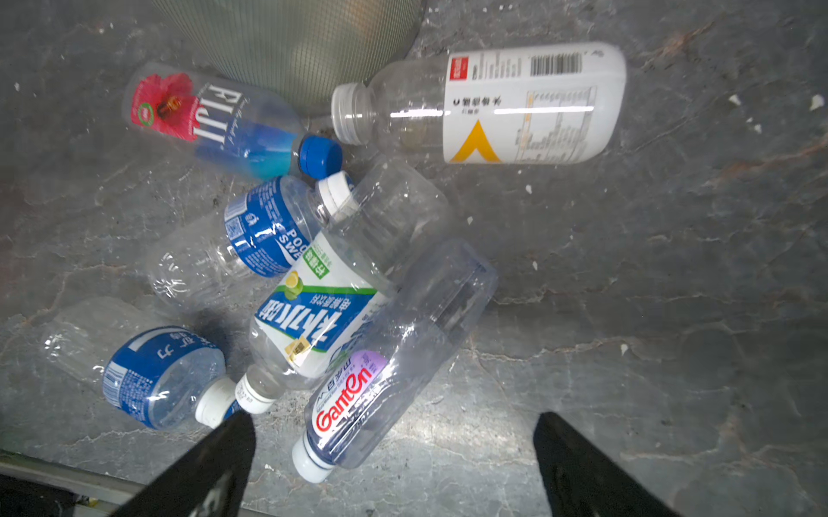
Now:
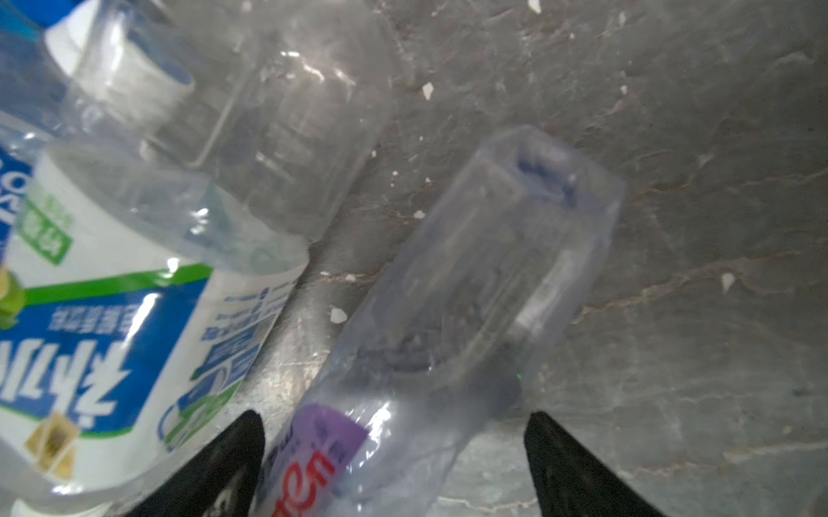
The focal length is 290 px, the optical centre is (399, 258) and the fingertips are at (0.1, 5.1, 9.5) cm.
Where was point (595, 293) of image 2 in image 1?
[549, 341]
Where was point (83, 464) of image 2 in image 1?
[305, 361]
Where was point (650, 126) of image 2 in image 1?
[584, 257]
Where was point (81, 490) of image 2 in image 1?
[297, 374]
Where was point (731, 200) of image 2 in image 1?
[626, 304]
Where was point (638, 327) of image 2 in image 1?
[572, 365]
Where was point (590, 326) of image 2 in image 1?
[545, 360]
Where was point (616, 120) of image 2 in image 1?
[566, 252]
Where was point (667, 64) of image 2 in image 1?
[594, 229]
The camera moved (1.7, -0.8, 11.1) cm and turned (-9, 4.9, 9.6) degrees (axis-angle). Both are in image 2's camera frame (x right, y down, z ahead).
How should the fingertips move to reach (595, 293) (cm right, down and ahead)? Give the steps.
Match in image 1: (549, 341)
Lens distortion: small
Corrected for the turn = (549, 341) rotated by (9, -4.9, -9.6) degrees = (523, 269)
Shift in x = 523 - 595 = -72 px
Pixels from centre = 523 - 399 = 124 px
Depth = (focal length * move right - pixels from centre * move ahead) / shift = (290 * 1.7 - 124 * 11.1) / (-72) = (493 - 1376.4) / (-72) = -883.4 / (-72) = 12.3 cm
Right of the camera = (x - centre x) * depth / focal length = (595 - 399) * 12.3 / 290 = 8.3 cm
Down from the camera = (y - centre y) * depth / focal length = (293 - 258) * 12.3 / 290 = 1.5 cm
Offset = (right, down, depth) - fingertips = (8.3, 1.5, 12.3) - (0.1, 5.1, 9.5) = (8.2, -3.6, 2.8) cm
Would the fingertips close on that exact spot? no
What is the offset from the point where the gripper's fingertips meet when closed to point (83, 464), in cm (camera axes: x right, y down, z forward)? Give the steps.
Match in image 1: (305, 361)
Lens distortion: small
Corrected for the turn = (305, 361) rotated by (9, -4.9, -9.6) degrees = (297, 330)
Shift in x = 297 - 83 = 214 px
Pixels from centre = 297 - 399 = -102 px
Depth = (focal length * move right - pixels from centre * move ahead) / shift = (290 * 1.7 - (-102) * 11.1) / 214 = (493 - (-1132.2)) / 214 = 1625.2 / 214 = 7.6 cm
Right of the camera ≈ -8.3 cm
Down from the camera ≈ 5.0 cm
Offset = (right, down, depth) - fingertips = (-8.3, 5.0, 7.6) - (0.1, 5.1, 9.5) = (-8.4, -0.1, -1.9) cm
Would the fingertips close on that exact spot? no
